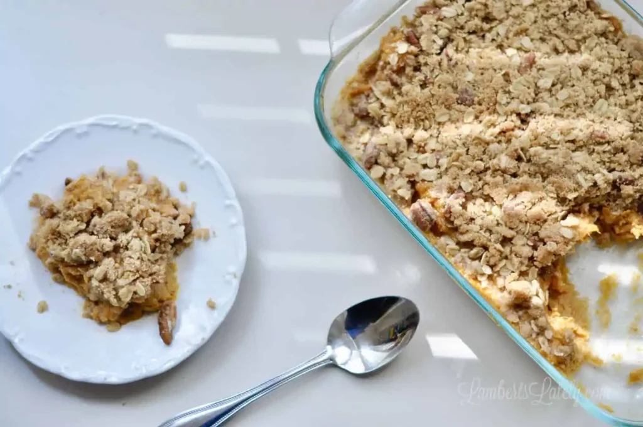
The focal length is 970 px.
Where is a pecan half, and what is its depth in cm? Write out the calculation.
Pixel: (167, 321)
Opposite edges: (166, 345), (168, 301)
Apparent size = sqrt((168 - 166)^2 + (345 - 301)^2) = 44 px
True size: about 2.7 cm
Depth = focal length * true size / apparent size = 970 * 2.7 / 44 = 59.5 cm
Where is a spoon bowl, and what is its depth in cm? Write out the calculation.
Pixel: (372, 333)
Opposite edges: (331, 358), (417, 307)
Apparent size = sqrt((417 - 331)^2 + (358 - 307)^2) = 100 px
True size: about 6.4 cm
Depth = focal length * true size / apparent size = 970 * 6.4 / 100 = 62.1 cm
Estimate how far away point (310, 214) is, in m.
0.654
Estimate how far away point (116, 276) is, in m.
0.595
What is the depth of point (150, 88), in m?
0.673
